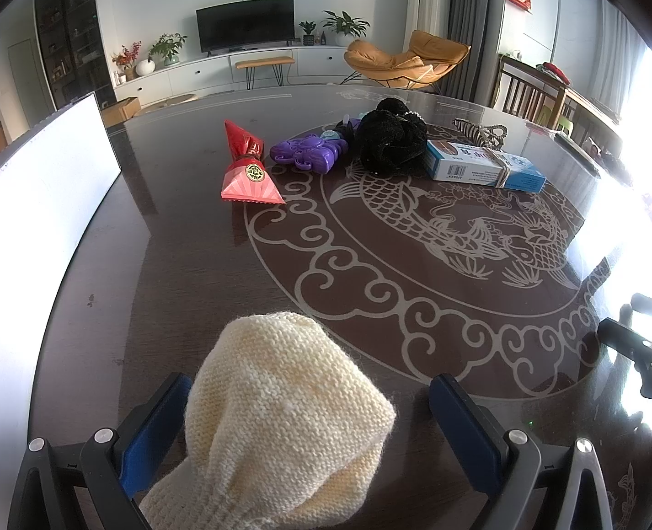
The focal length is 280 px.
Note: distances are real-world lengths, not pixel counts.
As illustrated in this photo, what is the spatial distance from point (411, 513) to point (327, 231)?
0.434 ft

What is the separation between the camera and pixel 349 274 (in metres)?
0.128

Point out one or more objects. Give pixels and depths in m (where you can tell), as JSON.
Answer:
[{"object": "cream knit hat", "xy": [286, 418]}, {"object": "table", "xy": [188, 271], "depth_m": 0.126}]

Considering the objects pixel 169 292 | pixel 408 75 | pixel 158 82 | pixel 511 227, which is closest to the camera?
pixel 169 292

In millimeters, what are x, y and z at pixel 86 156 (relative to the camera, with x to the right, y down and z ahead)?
(-171, -86, 139)

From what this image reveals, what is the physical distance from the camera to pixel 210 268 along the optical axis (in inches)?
5.02

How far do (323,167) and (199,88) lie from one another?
269.3 cm

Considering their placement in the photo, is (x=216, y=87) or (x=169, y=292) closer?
(x=169, y=292)

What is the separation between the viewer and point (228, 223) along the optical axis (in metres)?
0.149

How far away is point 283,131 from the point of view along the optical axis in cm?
24.7

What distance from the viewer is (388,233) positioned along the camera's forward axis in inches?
5.79

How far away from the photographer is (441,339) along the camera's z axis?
108mm

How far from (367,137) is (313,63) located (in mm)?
2628

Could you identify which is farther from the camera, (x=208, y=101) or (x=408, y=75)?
(x=408, y=75)

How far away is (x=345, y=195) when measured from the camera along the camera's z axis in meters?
0.167

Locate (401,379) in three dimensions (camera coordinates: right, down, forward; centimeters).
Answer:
(2.9, 4.2, 9.6)

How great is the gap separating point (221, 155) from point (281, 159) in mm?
64

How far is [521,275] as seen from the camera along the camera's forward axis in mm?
134
